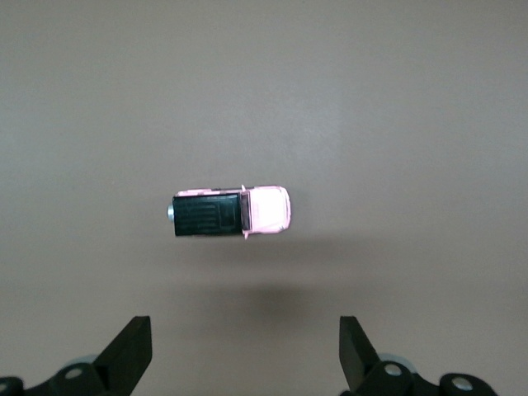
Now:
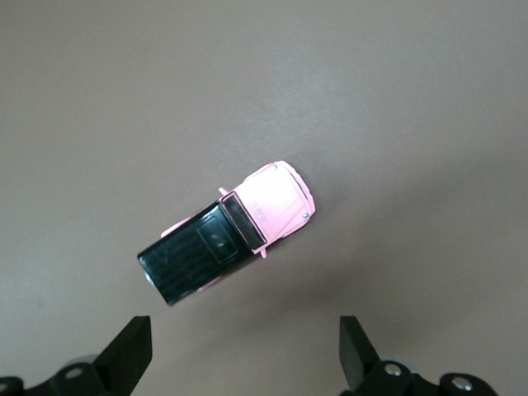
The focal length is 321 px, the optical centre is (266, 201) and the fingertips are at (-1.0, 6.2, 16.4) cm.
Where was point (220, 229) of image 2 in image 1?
[232, 209]
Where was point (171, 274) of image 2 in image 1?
[188, 219]
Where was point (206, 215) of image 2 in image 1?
[228, 197]
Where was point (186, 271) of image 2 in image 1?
[198, 222]
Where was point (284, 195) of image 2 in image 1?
[275, 209]
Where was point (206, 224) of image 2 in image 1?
[225, 202]
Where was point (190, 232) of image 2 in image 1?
[214, 201]
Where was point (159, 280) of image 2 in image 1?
[178, 218]
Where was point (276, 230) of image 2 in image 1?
[260, 226]
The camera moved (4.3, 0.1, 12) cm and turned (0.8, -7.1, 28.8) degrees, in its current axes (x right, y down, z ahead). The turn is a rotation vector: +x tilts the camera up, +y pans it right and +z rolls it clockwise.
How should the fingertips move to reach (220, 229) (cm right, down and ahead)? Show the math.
Match in image 1: (232, 209)
Lens distortion: small
Corrected for the turn = (232, 209) rotated by (-0.8, 7.1, -28.8) degrees = (279, 219)
Parallax in x = 279 - 220 = 59 px
Pixels from centre = 279 - 266 = 13 px
Depth = (focal length * move right - pixels from centre * move ahead) / parallax = (321 * 4.3 - 13 * 12) / 59 = (1380.3 - 156) / 59 = 1224.3 / 59 = 20.8 cm
Right of the camera = (x - centre x) * depth / focal length = (220 - 266) * 20.8 / 321 = -3.0 cm
Down from the camera = (y - centre y) * depth / focal length = (229 - 201) * 20.8 / 321 = 1.8 cm
Offset = (right, down, depth) - fingertips = (-3.0, 1.8, 20.8) - (-1.0, 6.2, 16.4) = (-2.0, -4.4, 4.4) cm
Between the fingers? no
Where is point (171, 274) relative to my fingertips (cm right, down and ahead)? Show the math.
Match in image 1: (188, 219)
Lens distortion: small
Corrected for the turn = (188, 219) rotated by (-0.8, 7.1, -28.8) degrees = (246, 248)
Parallax in x = 246 - 171 = 75 px
Pixels from centre = 246 - 266 = -20 px
Depth = (focal length * move right - pixels from centre * move ahead) / parallax = (321 * 4.3 - (-20) * 12) / 75 = (1380.3 - (-240)) / 75 = 1620.3 / 75 = 21.6 cm
Right of the camera = (x - centre x) * depth / focal length = (171 - 266) * 21.6 / 321 = -6.4 cm
Down from the camera = (y - centre y) * depth / focal length = (274 - 201) * 21.6 / 321 = 4.9 cm
Offset = (right, down, depth) - fingertips = (-6.4, 4.9, 21.6) - (-1.0, 6.2, 16.4) = (-5.4, -1.3, 5.2) cm
Between the fingers? no
